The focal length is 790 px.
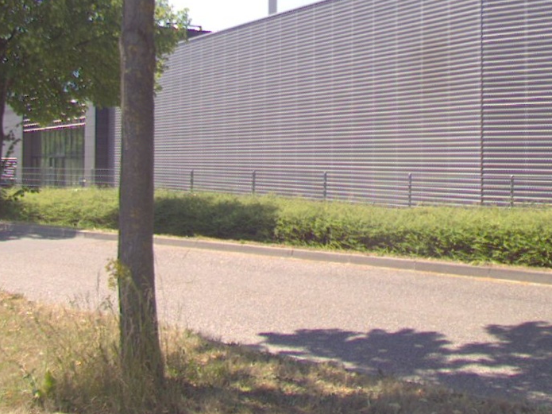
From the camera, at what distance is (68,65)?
18.6m

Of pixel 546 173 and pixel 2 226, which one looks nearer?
pixel 2 226

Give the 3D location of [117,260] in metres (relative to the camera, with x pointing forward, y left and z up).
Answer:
(11.53, 2.25, -0.73)

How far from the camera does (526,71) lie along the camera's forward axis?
21486mm

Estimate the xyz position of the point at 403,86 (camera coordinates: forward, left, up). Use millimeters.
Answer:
(25378, -4147, 3820)

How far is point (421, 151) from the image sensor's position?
2483 cm

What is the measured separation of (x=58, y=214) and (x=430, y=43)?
40.1 ft

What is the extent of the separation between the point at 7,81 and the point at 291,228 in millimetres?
7425

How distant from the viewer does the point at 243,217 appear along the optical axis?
18.1 meters

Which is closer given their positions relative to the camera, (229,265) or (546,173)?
(229,265)

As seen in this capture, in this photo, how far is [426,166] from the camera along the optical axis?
24.5m

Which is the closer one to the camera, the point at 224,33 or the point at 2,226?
the point at 2,226

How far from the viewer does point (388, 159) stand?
2622 centimetres

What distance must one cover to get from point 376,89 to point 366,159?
2.38m

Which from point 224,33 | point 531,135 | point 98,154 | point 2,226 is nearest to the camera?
point 2,226

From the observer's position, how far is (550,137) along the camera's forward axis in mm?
21157

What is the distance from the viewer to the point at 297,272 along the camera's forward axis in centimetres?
1014

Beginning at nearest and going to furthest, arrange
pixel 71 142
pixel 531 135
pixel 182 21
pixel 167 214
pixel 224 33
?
pixel 182 21 → pixel 167 214 → pixel 531 135 → pixel 224 33 → pixel 71 142

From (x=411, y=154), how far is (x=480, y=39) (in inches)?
172

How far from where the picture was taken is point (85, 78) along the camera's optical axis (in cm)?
1944

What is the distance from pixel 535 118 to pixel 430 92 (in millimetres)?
3948

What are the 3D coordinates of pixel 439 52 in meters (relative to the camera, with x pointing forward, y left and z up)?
(24.05, -5.08, 4.62)

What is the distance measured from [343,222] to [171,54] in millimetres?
5427
